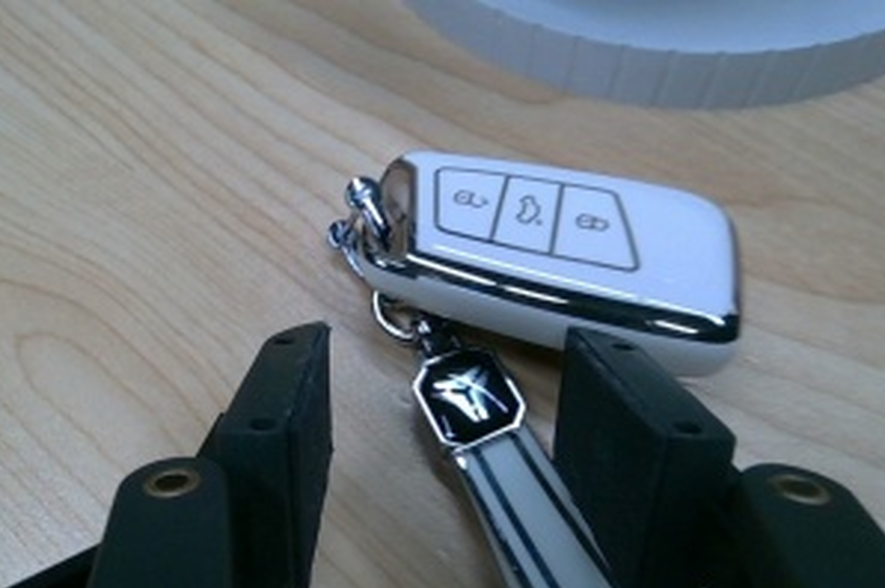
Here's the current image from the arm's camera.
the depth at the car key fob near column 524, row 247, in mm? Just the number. 108
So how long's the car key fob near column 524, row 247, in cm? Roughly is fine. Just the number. 7
